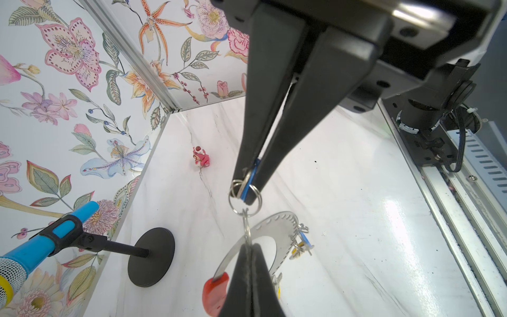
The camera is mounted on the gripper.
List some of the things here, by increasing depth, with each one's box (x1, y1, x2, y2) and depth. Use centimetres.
1. black microphone stand: [37, 215, 175, 287], 40.3 cm
2. small pink figurine: [193, 146, 210, 168], 50.4 cm

